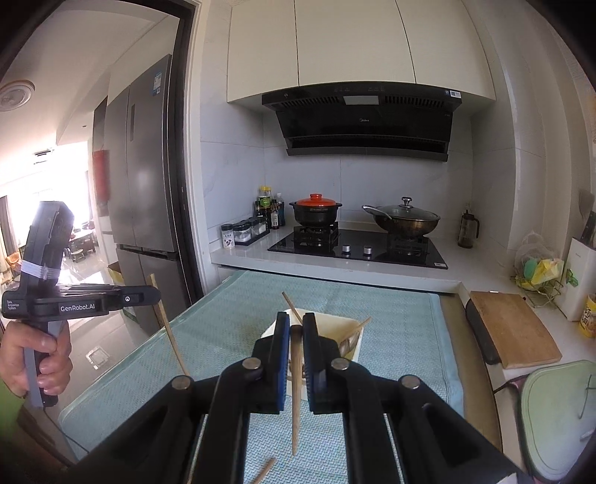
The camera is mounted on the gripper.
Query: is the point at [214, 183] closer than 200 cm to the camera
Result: yes
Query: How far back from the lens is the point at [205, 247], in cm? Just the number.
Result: 95.2
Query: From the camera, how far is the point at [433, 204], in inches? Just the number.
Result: 41.9
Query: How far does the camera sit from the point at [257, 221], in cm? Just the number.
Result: 115.3
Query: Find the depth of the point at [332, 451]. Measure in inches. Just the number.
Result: 10.3
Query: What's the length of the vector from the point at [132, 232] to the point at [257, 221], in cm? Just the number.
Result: 79.7
